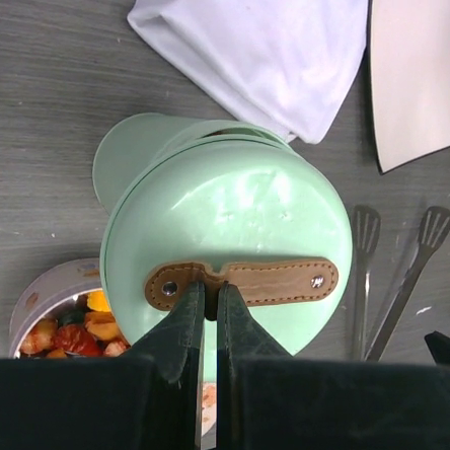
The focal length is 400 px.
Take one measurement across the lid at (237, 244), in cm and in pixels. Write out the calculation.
Actual size ≈ 9.9 cm
Edges: (105, 236), (350, 252)
Apparent size = sqrt((350 - 105)^2 + (252 - 236)^2) = 246 px
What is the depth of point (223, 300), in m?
0.12
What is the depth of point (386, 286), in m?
0.55
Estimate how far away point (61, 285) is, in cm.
31.1
